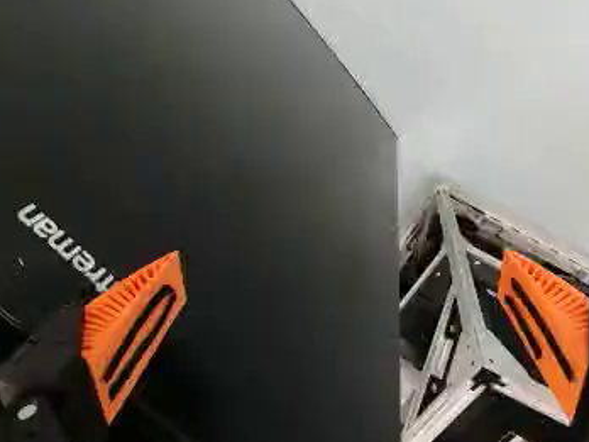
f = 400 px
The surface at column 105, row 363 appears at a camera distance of 5.4 in.
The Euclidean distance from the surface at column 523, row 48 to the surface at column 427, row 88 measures 8.0 in.
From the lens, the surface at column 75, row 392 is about 5.0 in away.
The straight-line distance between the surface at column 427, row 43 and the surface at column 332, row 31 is 7.7 in.
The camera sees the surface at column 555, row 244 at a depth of 34.7 in.
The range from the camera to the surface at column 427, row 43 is 30.1 in.
